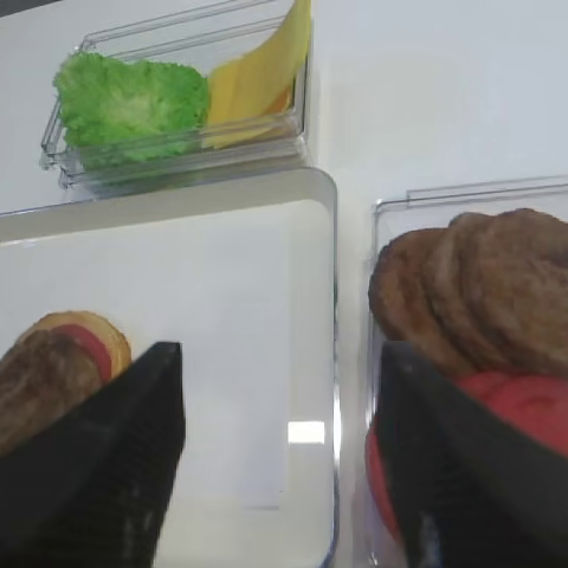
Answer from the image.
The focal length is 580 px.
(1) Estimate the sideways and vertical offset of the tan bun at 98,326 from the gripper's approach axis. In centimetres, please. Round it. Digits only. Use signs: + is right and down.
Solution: -12, 11
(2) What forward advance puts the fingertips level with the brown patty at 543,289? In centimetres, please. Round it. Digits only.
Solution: 16
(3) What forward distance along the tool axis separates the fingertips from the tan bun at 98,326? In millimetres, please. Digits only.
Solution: 240
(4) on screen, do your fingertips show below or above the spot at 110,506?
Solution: above
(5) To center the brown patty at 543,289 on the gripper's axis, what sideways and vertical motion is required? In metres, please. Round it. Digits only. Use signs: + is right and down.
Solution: 0.13, 0.05
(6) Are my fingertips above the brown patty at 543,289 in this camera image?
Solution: no
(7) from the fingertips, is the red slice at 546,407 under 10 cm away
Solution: no
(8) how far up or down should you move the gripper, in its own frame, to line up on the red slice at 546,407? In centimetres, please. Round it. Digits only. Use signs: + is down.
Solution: 9
